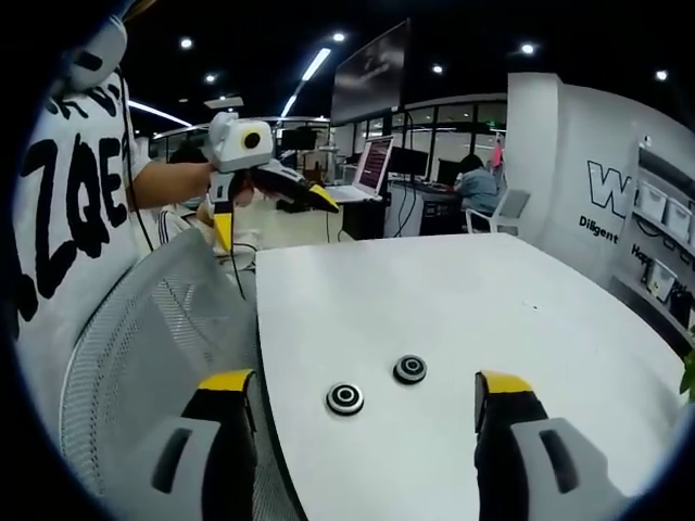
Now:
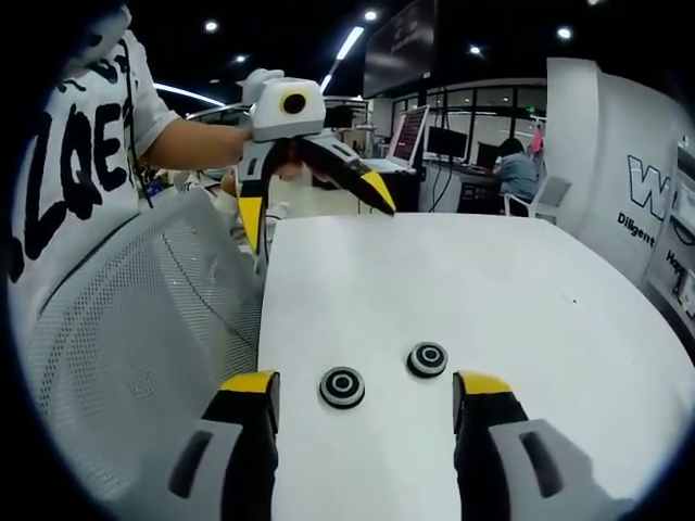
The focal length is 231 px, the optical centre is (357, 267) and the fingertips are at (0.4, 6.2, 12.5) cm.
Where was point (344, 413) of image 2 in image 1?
[348, 419]
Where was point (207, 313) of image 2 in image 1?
[206, 344]
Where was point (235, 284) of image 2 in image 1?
[229, 315]
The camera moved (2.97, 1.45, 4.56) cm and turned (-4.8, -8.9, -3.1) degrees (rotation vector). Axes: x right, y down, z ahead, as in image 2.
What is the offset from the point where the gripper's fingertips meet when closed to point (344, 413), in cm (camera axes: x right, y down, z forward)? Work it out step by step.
Match in image 1: (348, 419)
Lens distortion: large, but it has little effect on this depth
Without the rotation = (348, 419) rotated by (4.8, 8.9, 3.1) degrees = (376, 393)
Parallax in x = 376 - 344 = 32 px
Pixels from centre = 376 - 357 = 19 px
Depth = (focal length * move right - pixels from centre * move ahead) / parallax = (231 * 2.97 - 19 * 4.56) / 32 = (686.07 - 86.64) / 32 = 599.43 / 32 = 18.7 cm
Right of the camera: about -1.3 cm
Down from the camera: about 13.8 cm
Offset = (right, down, depth) - fingertips = (-1.3, 13.8, 18.7) - (0.4, 6.2, 12.5) = (-1.7, 7.6, 6.2) cm
Between the fingers? no
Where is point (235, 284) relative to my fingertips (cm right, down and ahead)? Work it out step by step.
Match in image 1: (229, 315)
Lens distortion: large, but it has little effect on this depth
Without the rotation = (229, 315) rotated by (4.8, 8.9, 3.1) degrees = (272, 287)
Parallax in x = 272 - 235 = 37 px
Pixels from centre = 272 - 357 = -85 px
Depth = (focal length * move right - pixels from centre * move ahead) / parallax = (231 * 2.97 - (-85) * 4.56) / 37 = (686.07 - (-387.6)) / 37 = 1073.67 / 37 = 29.0 cm
Right of the camera: about -17.1 cm
Down from the camera: about 2.5 cm
Offset = (right, down, depth) - fingertips = (-17.1, 2.5, 29.0) - (0.4, 6.2, 12.5) = (-17.5, -3.7, 16.5) cm
Between the fingers? no
